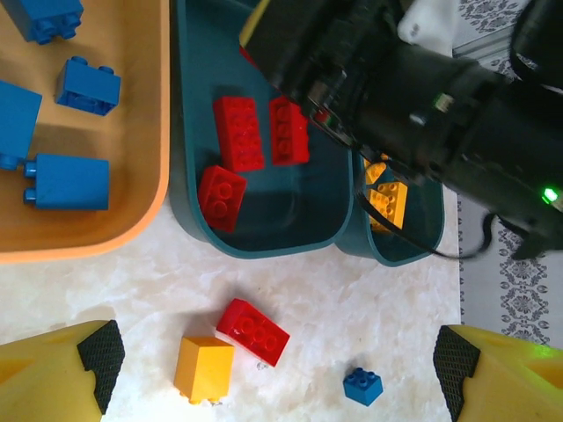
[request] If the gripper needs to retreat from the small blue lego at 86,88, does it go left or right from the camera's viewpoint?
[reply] Right
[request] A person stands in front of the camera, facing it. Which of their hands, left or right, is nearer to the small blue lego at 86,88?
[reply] Right
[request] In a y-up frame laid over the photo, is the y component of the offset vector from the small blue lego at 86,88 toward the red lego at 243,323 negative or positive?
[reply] Negative
